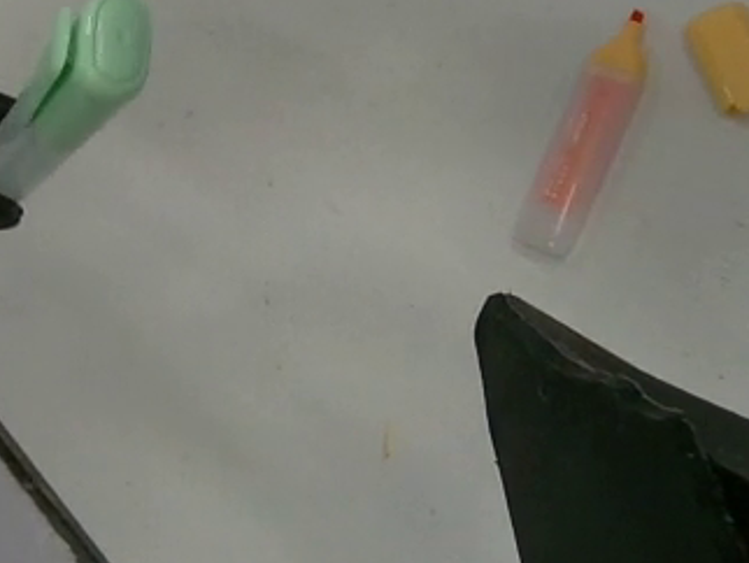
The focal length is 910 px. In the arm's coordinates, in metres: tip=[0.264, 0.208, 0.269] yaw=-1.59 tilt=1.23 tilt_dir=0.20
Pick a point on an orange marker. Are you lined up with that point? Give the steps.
Orange marker: pixel (589, 136)
Spot straight below the gripper: (573, 406)
Gap right in the picture ≈ 0.019 m
Gap up in the picture ≈ 0.103 m
Picture right, in the arm's axes = (cos(yaw), sin(yaw)) = (cos(-1.59), sin(-1.59)) = (-0.019, -1.000)
Picture up, in the arm's axes = (-sin(yaw), cos(yaw)) = (1.000, -0.019)
Move = gap right × picture right + gap up × picture up = 0.019 × (-0.019, -1.000) + 0.103 × (1.000, -0.019) = (0.103, -0.021) m
New position = tip + move = (0.264, 0.208) + (0.103, -0.021) = (0.367, 0.187) m
Length of the move = √(0.103² + (-0.021)²) = 0.105 m
Lined up (within 0.02 m)? 0.105 ≥ 0.02, so no
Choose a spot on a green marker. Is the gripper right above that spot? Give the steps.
Green marker: pixel (98, 54)
Spot straight below the gripper: (573, 406)
Gap right in the picture ≈ -0.033 m
Gap up in the picture ≈ 0.055 m
Picture right, in the arm's axes = (cos(yaw), sin(yaw)) = (cos(-1.59), sin(-1.59)) = (-0.019, -1.000)
Picture up, in the arm's axes = (-sin(yaw), cos(yaw)) = (1.000, -0.019)
Move = gap right × picture right + gap up × picture up = -0.033 × (-0.019, -1.000) + 0.055 × (1.000, -0.019) = (0.056, 0.032) m
New position = tip + move = (0.264, 0.208) + (0.056, 0.032) = (0.320, 0.240) m
Length of the move = √(0.056² + 0.032²) = 0.064 m
Lined up (within 0.02 m)? 0.064 ≥ 0.02, so no
